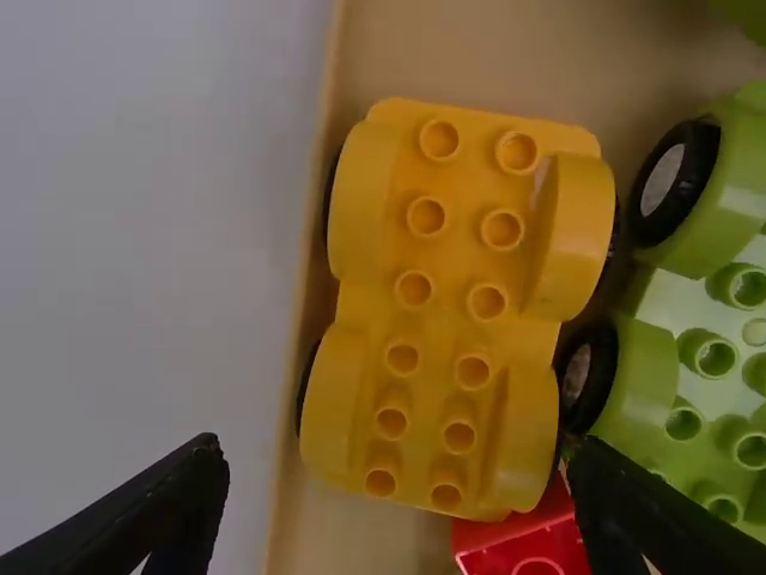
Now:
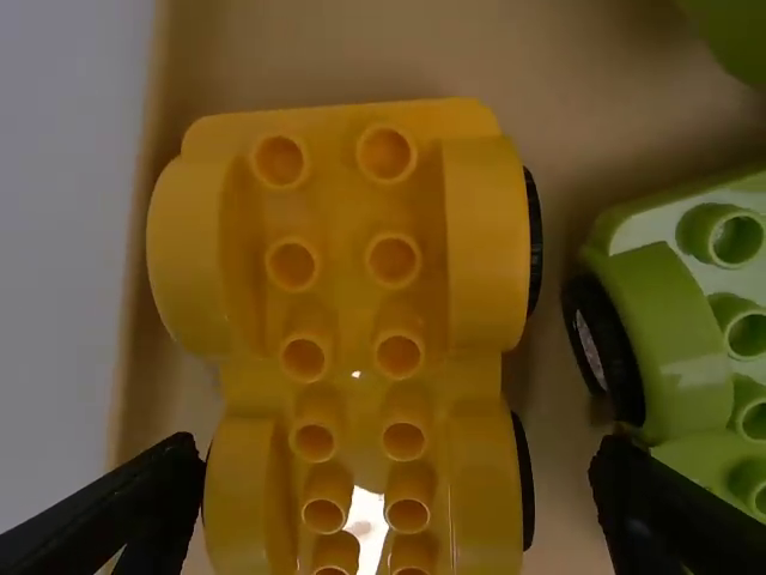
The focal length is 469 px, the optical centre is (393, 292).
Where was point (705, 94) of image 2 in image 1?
[741, 67]
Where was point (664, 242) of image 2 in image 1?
moved
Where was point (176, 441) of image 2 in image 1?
on the gripper
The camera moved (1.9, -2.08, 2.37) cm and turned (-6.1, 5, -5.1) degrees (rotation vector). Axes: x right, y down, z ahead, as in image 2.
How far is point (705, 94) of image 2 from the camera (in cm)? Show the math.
Match in image 1: (741, 67)
Lens distortion: small
With the camera's turn undone = (741, 67) rotated by (6.1, -5, 5.1) degrees = (718, 49)
Parallax in y = 49 - 94 = -45 px
Pixels from centre = 49 - 292 = -243 px
Depth = (focal length * move down - pixels from centre * move ahead) / parallax = (469 * (-2.08) - (-243) * 2.37) / (-45) = (-975.52 - (-575.91)) / (-45) = -399.61 / (-45) = 8.9 cm
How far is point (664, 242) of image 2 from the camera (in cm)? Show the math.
Match in image 1: it moved, so can't triangulate
Estimated depth ≈ 7.8 cm
